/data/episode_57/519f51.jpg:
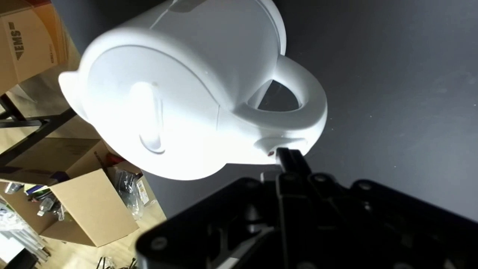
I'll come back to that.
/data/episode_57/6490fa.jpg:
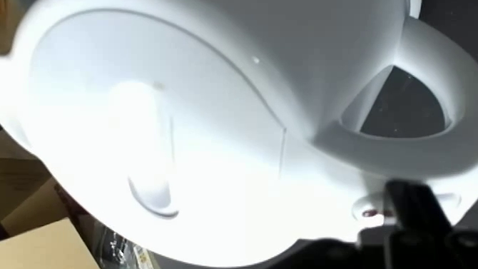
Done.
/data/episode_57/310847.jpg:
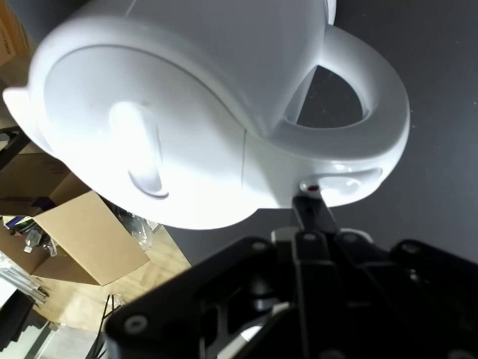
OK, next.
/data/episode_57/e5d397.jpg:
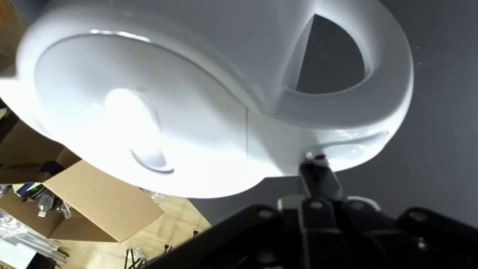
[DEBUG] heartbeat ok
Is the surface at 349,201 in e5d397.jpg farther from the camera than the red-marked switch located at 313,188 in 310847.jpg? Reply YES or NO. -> NO
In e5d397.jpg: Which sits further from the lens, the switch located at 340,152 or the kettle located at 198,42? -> the switch
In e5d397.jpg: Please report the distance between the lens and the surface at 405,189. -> approximately 0.455 m
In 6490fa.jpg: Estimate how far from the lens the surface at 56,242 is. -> approximately 1.620 m
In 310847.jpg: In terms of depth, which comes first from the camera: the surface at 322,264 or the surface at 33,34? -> the surface at 322,264
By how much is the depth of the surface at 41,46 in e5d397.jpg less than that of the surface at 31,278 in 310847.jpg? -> 3.230 m
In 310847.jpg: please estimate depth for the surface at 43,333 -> approximately 4.255 m
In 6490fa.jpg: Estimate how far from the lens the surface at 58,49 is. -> approximately 0.183 m
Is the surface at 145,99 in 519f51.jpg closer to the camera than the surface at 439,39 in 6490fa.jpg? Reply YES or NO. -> YES
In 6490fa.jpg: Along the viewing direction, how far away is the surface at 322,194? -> approximately 0.171 m
